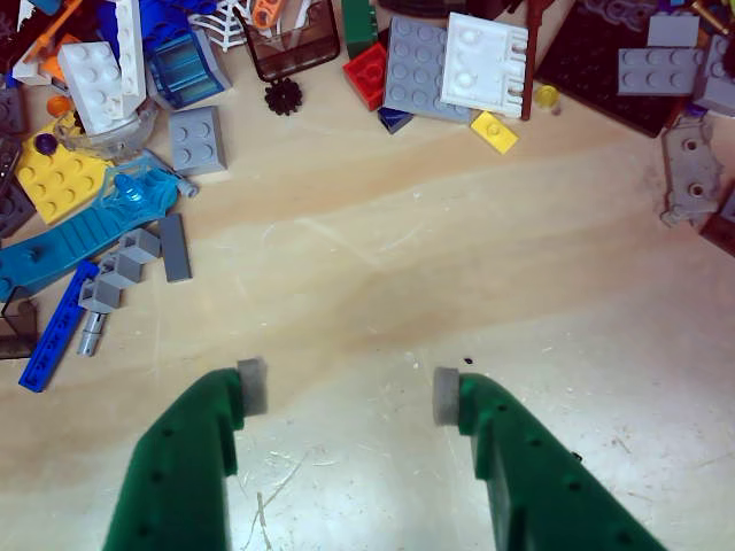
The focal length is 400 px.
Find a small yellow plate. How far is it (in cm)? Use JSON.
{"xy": [495, 131], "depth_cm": 14.7}
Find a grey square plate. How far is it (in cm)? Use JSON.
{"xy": [198, 140], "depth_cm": 14.6}
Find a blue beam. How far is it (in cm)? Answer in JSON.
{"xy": [57, 326], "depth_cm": 14.3}
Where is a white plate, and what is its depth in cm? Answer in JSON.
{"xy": [484, 63], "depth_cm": 14.3}
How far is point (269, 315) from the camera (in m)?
0.146
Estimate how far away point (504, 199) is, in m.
0.146
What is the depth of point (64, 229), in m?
0.145
